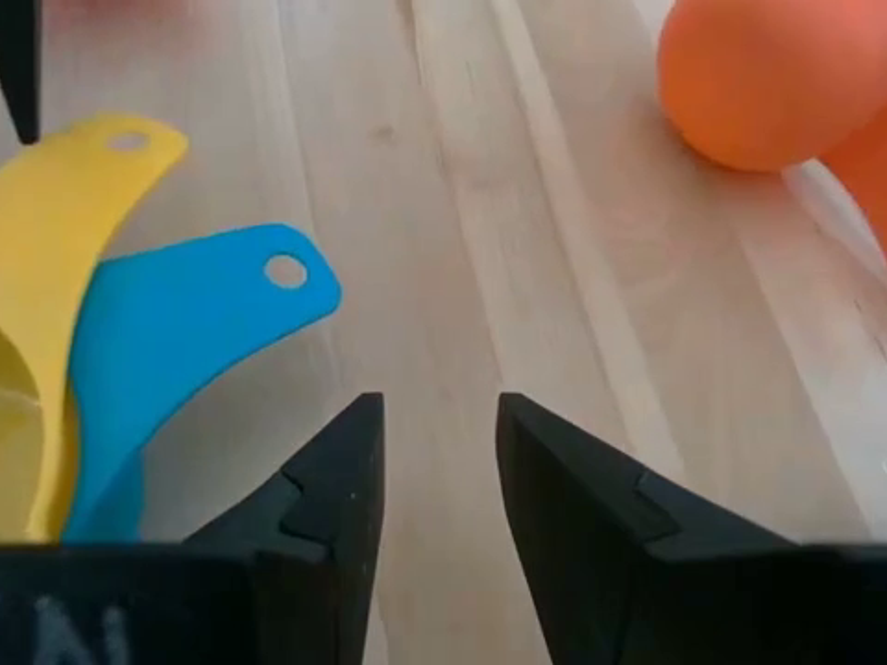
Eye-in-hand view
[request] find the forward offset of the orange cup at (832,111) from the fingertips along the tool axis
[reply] About 86 mm
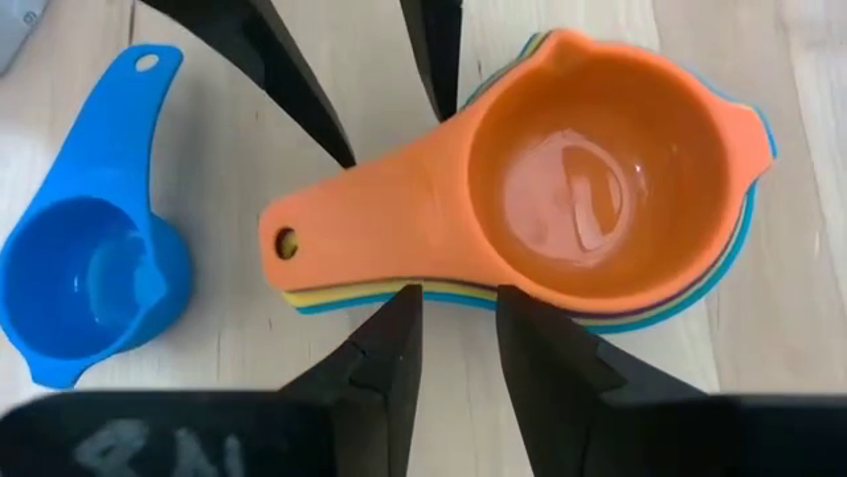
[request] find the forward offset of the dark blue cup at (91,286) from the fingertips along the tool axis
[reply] About 66 mm
